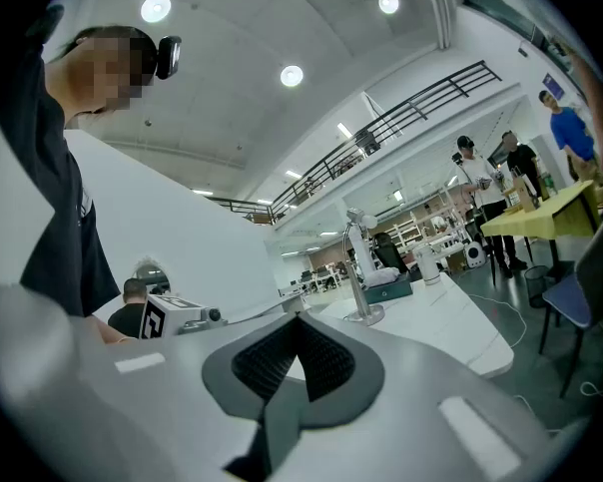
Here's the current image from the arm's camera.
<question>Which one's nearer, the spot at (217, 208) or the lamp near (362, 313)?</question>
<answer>the lamp near (362, 313)</answer>
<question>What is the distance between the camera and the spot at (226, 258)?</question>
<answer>6.6 ft</answer>
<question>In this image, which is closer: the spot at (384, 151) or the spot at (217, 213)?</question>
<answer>the spot at (217, 213)</answer>
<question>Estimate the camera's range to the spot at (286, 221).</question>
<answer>14.9 ft</answer>
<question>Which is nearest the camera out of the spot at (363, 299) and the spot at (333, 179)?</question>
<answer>the spot at (363, 299)</answer>
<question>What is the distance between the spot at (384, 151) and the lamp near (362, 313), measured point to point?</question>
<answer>10.7 ft</answer>
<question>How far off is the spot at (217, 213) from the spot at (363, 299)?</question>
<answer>7.7 ft</answer>
